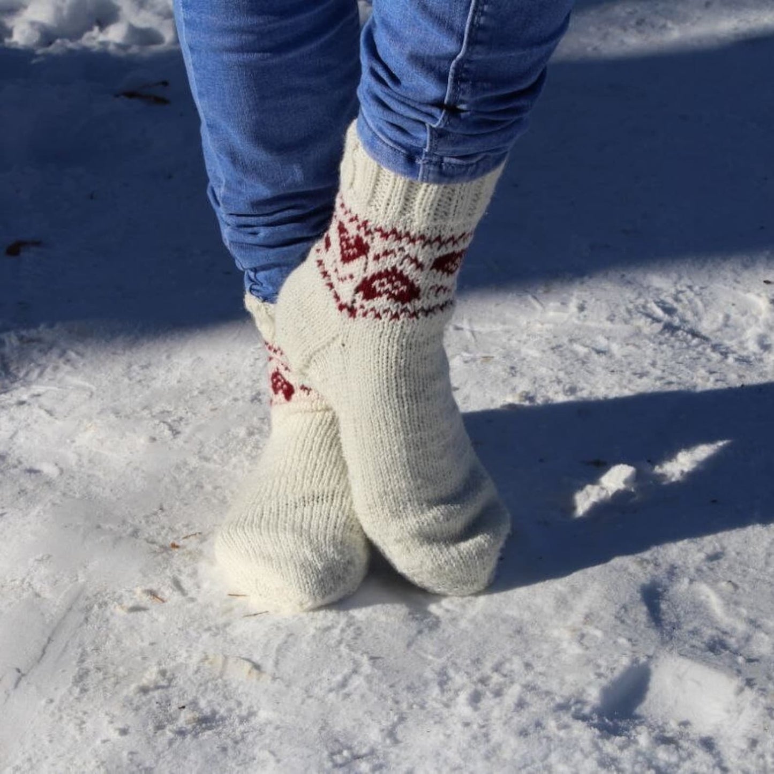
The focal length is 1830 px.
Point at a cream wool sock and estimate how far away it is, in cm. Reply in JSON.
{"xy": [397, 368], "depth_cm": 120.9}
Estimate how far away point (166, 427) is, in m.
1.49
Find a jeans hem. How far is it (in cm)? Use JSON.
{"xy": [424, 163], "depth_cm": 112.2}
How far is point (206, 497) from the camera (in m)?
1.39
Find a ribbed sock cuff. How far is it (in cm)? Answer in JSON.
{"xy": [410, 193], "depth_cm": 113.8}
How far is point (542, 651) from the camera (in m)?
1.21
